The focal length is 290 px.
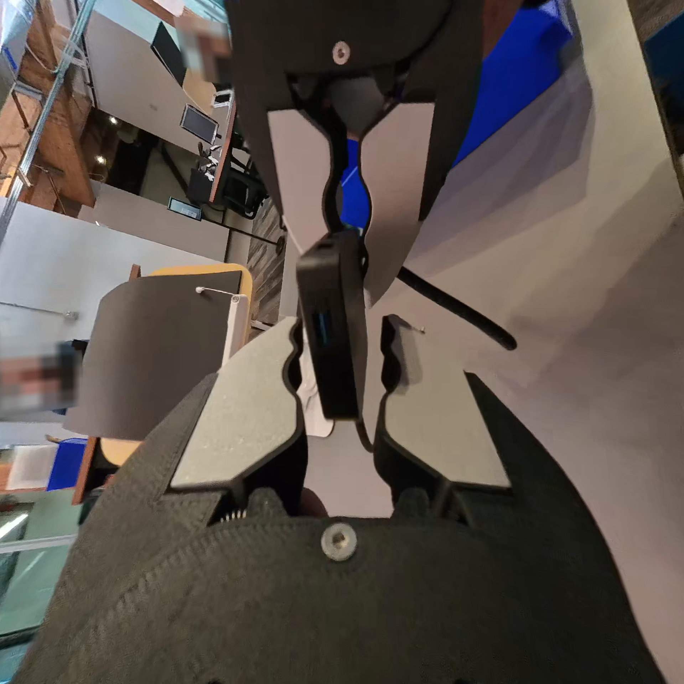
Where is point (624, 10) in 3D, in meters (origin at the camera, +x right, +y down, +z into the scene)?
(0.219, -0.257, 0.223)

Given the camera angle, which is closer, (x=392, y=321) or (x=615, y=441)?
(x=392, y=321)

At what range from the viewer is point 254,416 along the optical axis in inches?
3.02

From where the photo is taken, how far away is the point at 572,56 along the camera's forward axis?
25.1cm

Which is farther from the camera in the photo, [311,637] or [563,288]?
[563,288]

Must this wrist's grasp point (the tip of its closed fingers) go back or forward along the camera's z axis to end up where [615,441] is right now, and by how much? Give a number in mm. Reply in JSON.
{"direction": "forward", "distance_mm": 42}

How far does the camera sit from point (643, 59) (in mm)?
208

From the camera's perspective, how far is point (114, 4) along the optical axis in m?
4.770

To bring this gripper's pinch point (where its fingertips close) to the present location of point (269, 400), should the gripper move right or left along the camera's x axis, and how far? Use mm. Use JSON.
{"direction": "left", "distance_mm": 21}

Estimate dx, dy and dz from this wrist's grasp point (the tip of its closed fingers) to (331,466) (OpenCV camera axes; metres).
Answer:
(-0.017, 0.210, 0.319)

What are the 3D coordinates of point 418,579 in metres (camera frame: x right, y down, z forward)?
(0.012, 0.037, 0.045)

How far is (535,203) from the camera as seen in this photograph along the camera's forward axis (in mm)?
256

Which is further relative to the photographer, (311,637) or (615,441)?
(615,441)

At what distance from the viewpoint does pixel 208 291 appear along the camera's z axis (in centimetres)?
49.4

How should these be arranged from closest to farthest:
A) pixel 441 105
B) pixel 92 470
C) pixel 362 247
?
pixel 441 105
pixel 362 247
pixel 92 470

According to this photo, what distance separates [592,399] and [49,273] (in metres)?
5.358

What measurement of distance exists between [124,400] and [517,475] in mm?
585

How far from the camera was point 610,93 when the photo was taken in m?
0.221

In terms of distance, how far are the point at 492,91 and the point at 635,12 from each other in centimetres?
115.0

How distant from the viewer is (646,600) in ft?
0.535

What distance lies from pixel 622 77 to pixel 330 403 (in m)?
0.331

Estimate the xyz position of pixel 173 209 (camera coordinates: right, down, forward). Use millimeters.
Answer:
(-1700, -1337, 2898)

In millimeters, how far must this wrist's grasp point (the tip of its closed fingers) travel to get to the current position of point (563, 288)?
195

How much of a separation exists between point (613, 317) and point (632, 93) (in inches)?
6.59

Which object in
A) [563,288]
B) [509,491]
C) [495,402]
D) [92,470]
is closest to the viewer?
[509,491]

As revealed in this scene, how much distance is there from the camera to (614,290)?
19.9 cm

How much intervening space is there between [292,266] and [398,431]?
2.541 feet
